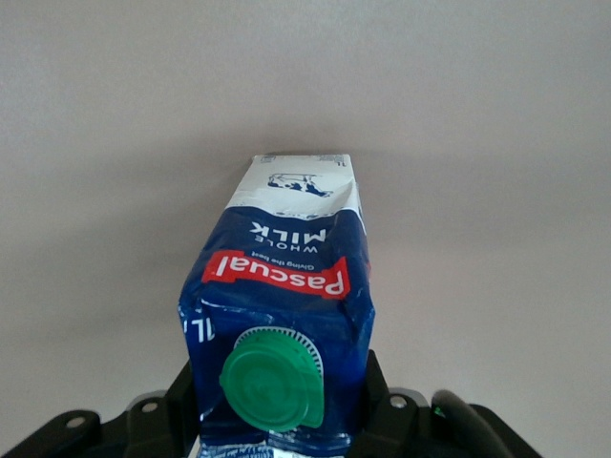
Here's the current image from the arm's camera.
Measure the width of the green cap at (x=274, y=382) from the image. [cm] 3.1 cm
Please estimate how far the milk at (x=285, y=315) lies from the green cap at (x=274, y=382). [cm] 2.1 cm
